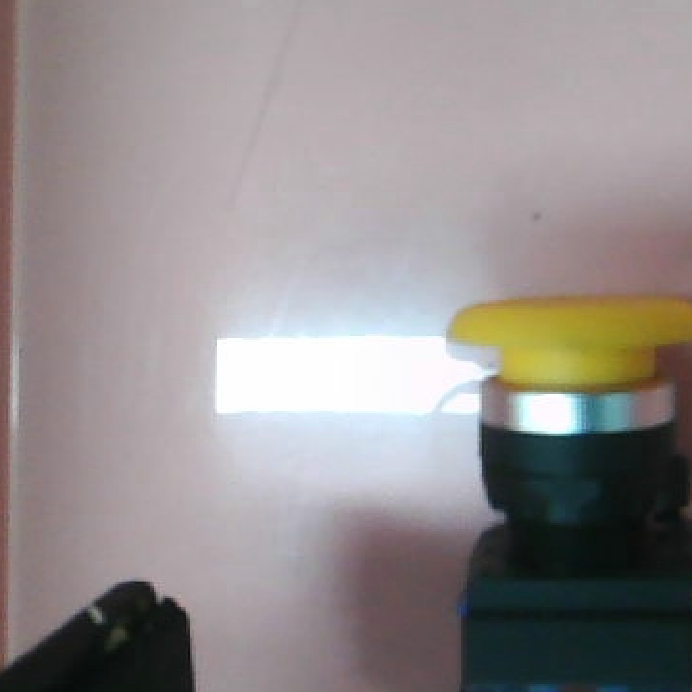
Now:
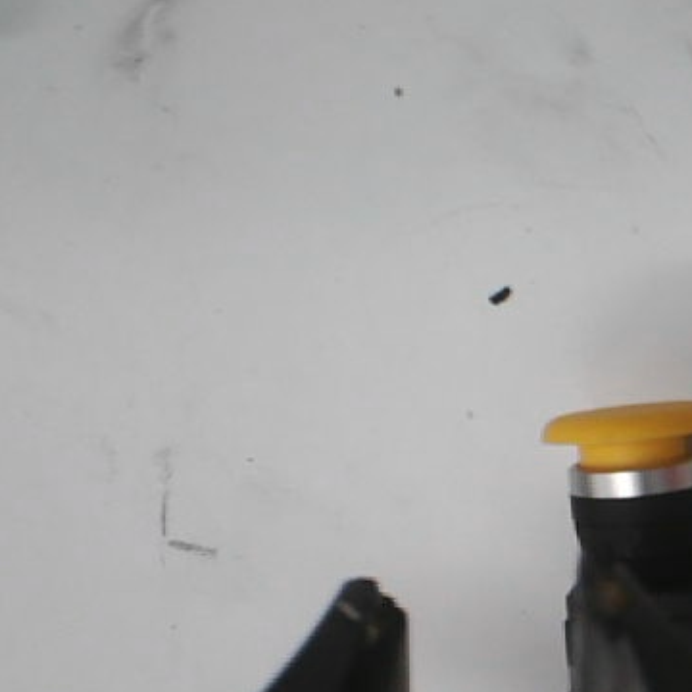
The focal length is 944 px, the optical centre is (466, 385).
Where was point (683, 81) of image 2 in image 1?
out of view
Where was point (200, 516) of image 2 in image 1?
out of view
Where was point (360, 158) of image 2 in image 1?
out of view
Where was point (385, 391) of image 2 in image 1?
out of view
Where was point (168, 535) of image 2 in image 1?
out of view
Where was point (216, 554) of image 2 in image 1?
out of view
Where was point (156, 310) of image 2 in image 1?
out of view
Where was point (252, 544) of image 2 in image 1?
out of view
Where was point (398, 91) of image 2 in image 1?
out of view
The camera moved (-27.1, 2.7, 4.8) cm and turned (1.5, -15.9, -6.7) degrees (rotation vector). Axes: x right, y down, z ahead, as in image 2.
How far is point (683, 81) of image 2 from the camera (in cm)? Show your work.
Same point in image 1: out of view, so can't triangulate
Estimated depth ≈ 22.3 cm
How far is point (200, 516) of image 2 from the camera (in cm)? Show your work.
Same point in image 1: out of view, so can't triangulate
Estimated depth ≈ 27.2 cm
